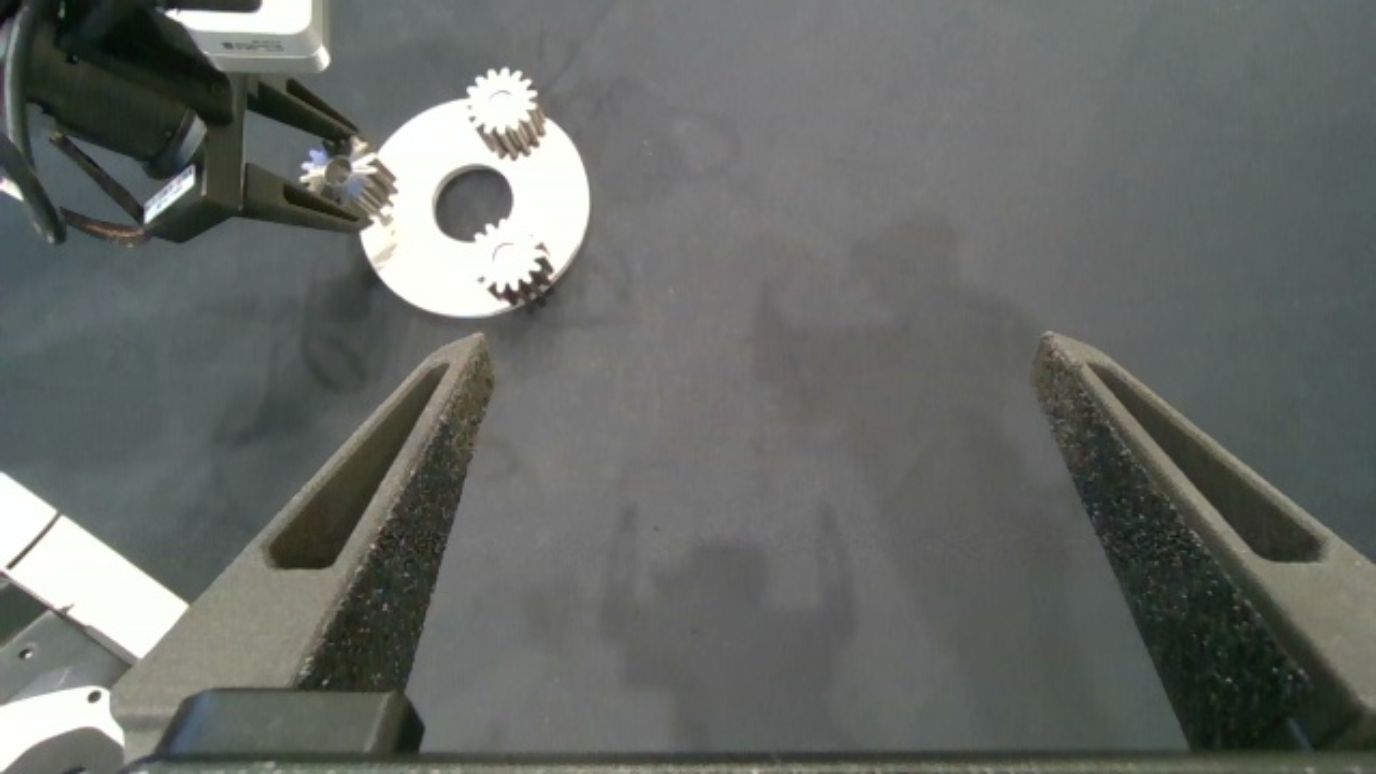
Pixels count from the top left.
> Hey, how wide's the gear @ 504,110, in cm? Round it.
A grasp on the gear @ 504,110 requires a jaw opening of about 4 cm.
> What is the distance between the camera and the gear @ 504,110, in cm? Round it.
The camera sees the gear @ 504,110 at a depth of 39 cm.
